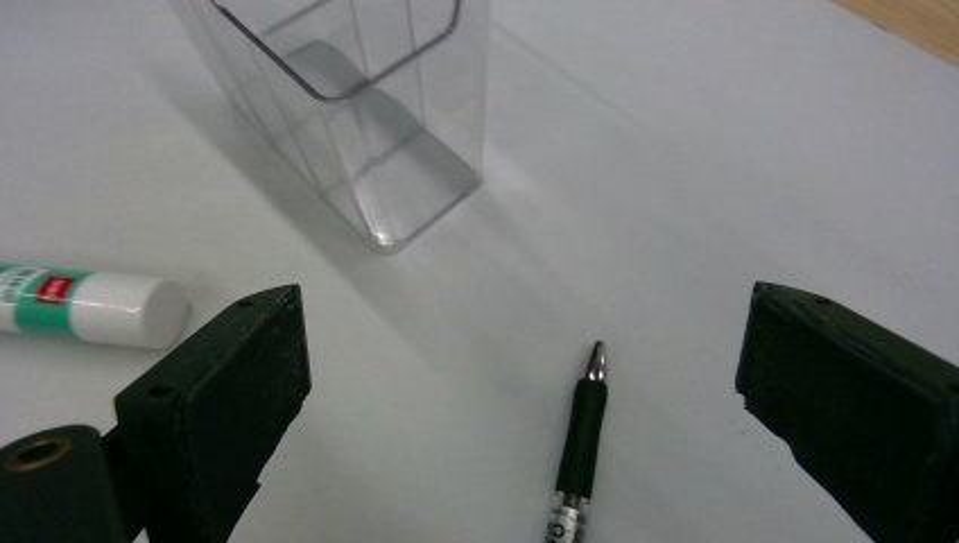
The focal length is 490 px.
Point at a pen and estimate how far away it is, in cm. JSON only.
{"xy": [577, 467], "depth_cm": 16.1}
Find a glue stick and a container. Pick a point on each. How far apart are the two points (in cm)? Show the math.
Glue stick: at (91, 306), depth ≈ 16.7 cm
Container: at (374, 118), depth ≈ 14.1 cm
Offset in the image plane ≈ 11.7 cm
Depth offset = 16.7 - 14.1 = 2.6 cm
Distance = √(offset in the image plane² + depth offset²) = √(11.7² + 2.6²) = 12.0 cm
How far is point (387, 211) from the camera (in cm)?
18.5
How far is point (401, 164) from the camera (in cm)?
16.7
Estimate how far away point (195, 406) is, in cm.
6.2
